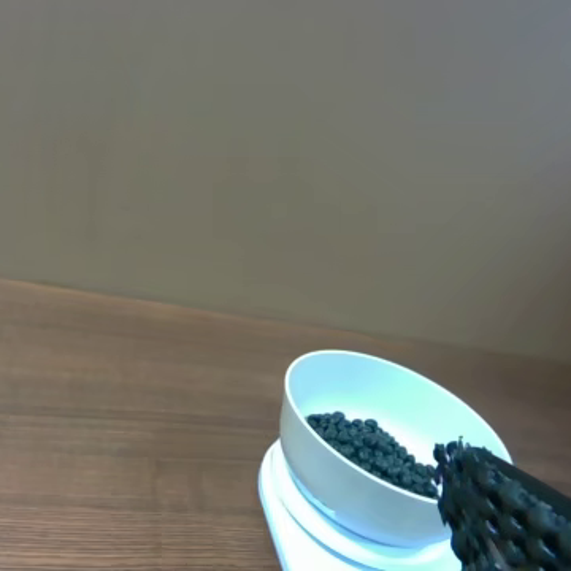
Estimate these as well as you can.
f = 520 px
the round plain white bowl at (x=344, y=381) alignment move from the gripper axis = 11.3 cm to the right / 19.7 cm down
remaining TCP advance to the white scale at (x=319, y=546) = 16.3 cm
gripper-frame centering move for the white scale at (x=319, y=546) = 7.2 cm to the right / 23.8 cm down
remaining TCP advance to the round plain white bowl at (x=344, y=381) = 29.3 cm
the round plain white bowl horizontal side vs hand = Right
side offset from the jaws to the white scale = 7.2 cm to the right
